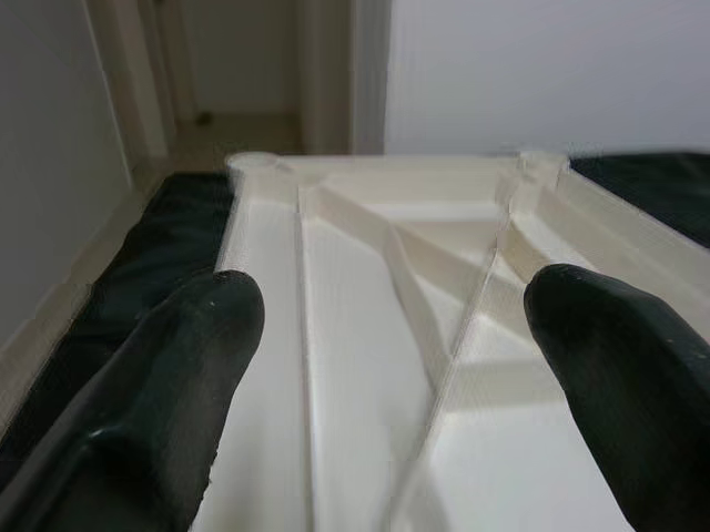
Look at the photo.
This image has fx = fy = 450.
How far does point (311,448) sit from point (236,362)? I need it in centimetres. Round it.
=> 12
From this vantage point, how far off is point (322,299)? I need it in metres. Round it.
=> 0.30
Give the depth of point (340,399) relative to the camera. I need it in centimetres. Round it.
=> 22
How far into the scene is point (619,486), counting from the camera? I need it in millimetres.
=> 72
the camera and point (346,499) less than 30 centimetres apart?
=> yes
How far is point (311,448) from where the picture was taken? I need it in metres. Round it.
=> 0.19
